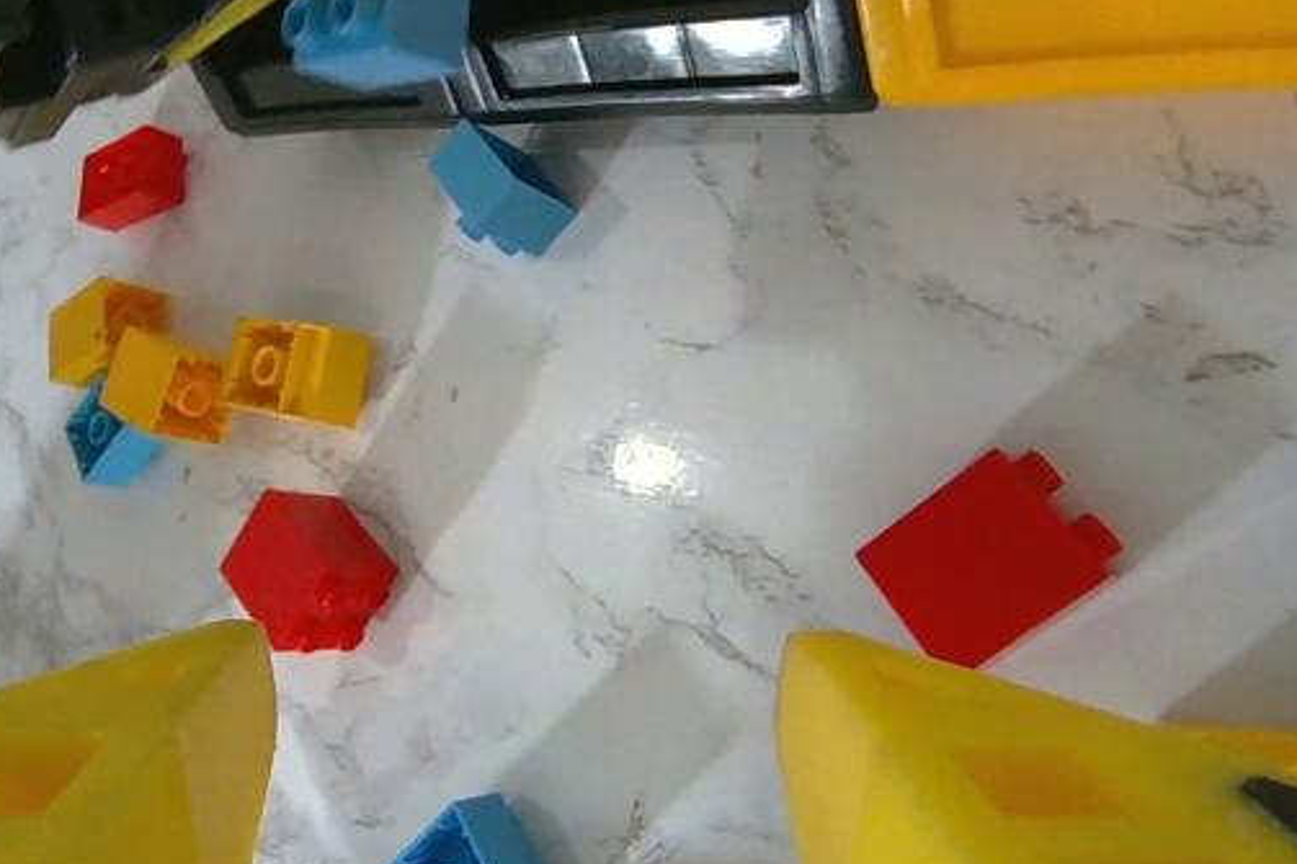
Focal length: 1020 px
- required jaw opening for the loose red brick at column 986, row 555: 0.04 metres
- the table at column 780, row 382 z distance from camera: 0.25 metres
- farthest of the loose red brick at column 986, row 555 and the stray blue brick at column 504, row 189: the stray blue brick
